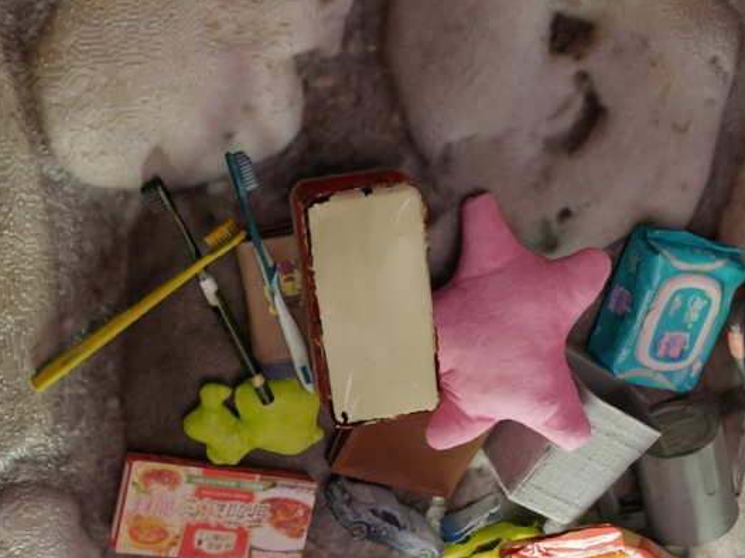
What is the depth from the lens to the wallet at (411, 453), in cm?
104.5
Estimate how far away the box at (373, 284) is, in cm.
89.4
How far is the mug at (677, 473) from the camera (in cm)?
113.6
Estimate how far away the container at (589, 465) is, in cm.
106.2
